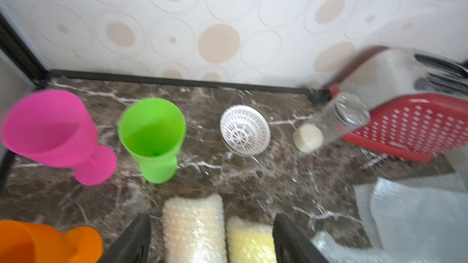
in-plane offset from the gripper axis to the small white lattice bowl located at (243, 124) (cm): right: 8, then down: 12
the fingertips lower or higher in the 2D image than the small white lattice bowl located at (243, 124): lower
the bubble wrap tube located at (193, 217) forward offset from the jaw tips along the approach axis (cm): 11
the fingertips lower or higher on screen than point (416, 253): higher
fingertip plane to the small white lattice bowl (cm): 32
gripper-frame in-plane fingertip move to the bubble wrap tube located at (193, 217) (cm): left: 3, then down: 15
